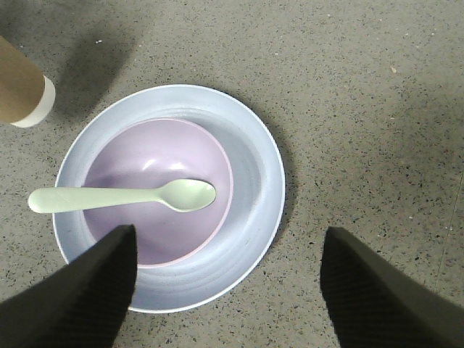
1. The purple bowl: left or right of the hand?
Left
2. In the direction the fingers point, how far is the spoon ahead of the jaws in millimeters?
205 mm
3. how much further does the gripper need to advance to be level with the purple bowl
In millimeters, please.
235 mm
4. For alignment with the spoon, would you move the gripper left or right?
Left
